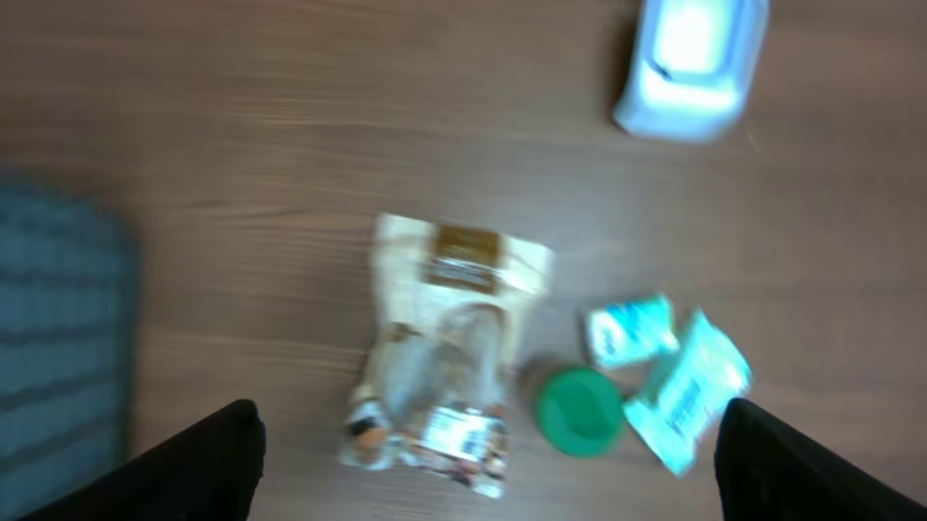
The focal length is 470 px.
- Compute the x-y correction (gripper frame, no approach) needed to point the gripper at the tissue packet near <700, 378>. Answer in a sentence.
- The in-plane displacement from the gripper axis to the tissue packet near <700, 378> amounts to 8.2 in right and 8.0 in down.
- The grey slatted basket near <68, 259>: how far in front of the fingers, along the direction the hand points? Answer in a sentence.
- The along-axis distance from the fingertips to the grey slatted basket works out to 8.6 in.
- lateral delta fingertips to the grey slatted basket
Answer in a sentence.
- The side offset from the fingertips to the grey slatted basket works out to 10.8 in left.
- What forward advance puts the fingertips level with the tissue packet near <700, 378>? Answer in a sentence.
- Projected onto the approach axis, the distance from the fingertips to the tissue packet near <700, 378> comes to 10.1 in.
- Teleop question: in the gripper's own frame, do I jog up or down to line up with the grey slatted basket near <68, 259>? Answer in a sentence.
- In gripper coordinates, pointing straight at the grey slatted basket near <68, 259> requires the gripper to move down.
